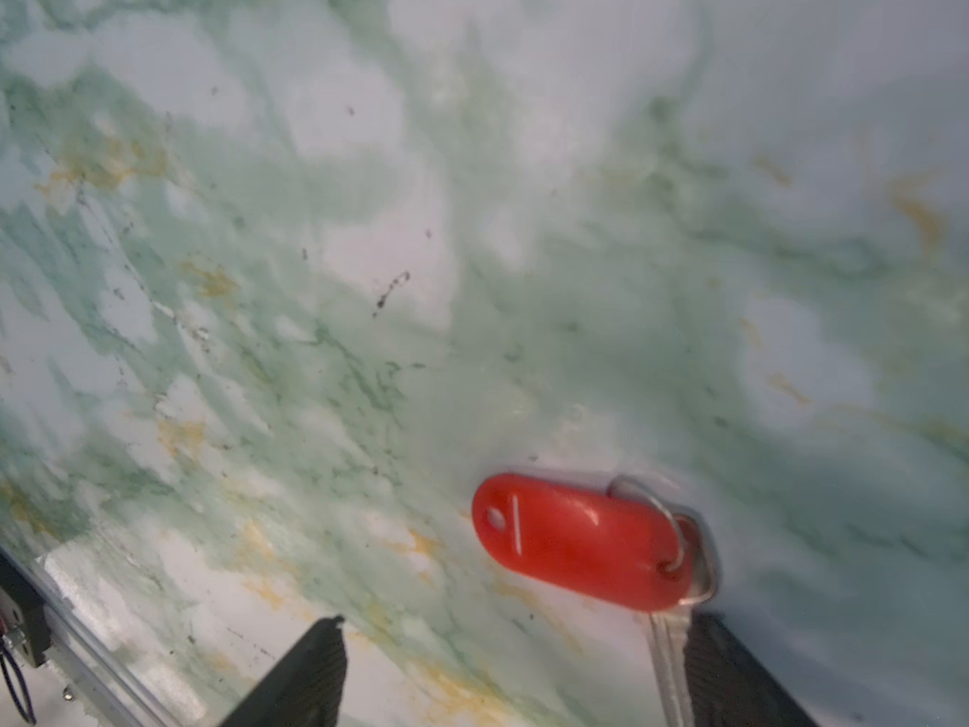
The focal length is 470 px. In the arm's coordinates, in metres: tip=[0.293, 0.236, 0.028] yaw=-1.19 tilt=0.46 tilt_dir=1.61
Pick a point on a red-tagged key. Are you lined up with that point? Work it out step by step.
Red-tagged key: pixel (596, 544)
Going straight down, the gripper lands at: (543, 578)
Error right in the image ≈ 0.013 m
Error up in the image ≈ 0.017 m
Image right, in the arm's axes = (cos(yaw), sin(yaw)) = (cos(-1.19), sin(-1.19)) = (0.372, -0.928)
Image up, in the arm's axes = (-sin(yaw), cos(yaw)) = (0.928, 0.372)
Move = error right × image right + error up × image up = 0.013 × (0.372, -0.928) + 0.017 × (0.928, 0.372) = (0.021, -0.006) m
New position = tip + move = (0.293, 0.236) + (0.021, -0.006) = (0.314, 0.230) m
Distance to move = √(0.021² + (-0.006)²) = 0.022 m
Lined up (within 0.02 m)? 0.022 ≥ 0.02, so no
